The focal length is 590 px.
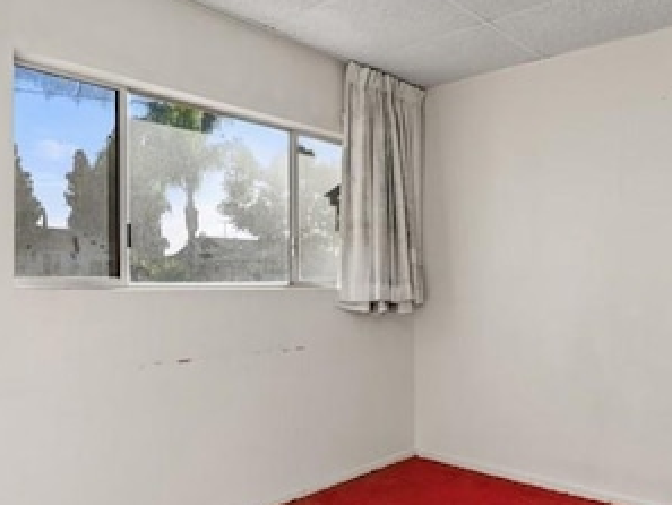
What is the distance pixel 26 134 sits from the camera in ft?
8.58

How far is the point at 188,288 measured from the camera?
296 centimetres

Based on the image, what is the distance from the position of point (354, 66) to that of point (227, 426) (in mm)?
2175

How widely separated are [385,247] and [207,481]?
1624 mm

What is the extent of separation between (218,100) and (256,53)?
1.24ft

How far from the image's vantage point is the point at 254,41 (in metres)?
3.25

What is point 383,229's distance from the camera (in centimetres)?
363

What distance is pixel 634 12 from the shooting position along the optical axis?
2.73 meters

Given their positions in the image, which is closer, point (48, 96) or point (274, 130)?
point (48, 96)

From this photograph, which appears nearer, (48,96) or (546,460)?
(48,96)

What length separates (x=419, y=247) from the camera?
3935 millimetres

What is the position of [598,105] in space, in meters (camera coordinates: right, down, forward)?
(1.48, -0.82, 3.15)

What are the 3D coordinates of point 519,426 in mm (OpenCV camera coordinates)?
(1141, 1072, 3450)

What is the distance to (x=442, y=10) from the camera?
9.42ft

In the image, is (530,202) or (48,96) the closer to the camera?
(48,96)

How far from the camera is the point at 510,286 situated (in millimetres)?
3533

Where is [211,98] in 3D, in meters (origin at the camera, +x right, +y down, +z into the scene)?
(-0.57, -0.75, 3.06)

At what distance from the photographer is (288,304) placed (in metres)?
3.35

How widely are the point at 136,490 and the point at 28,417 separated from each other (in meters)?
0.58

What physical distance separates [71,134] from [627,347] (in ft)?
9.43

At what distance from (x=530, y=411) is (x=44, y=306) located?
2.58m
